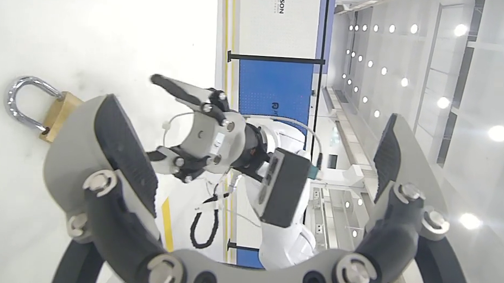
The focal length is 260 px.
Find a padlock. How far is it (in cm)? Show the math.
Location: (65, 103)
Endpoints: (23, 123), (52, 86)
Apparent size = √((52 - 23)² + (123 - 86)²) = 47 px
True size ≈ 3.8 cm
Distance from the camera = focal length × true size / apparent size = 260 × 3.8 / 47 = 21.0 cm
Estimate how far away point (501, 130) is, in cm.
478.4
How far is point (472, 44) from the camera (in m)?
5.551
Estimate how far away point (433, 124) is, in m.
6.295
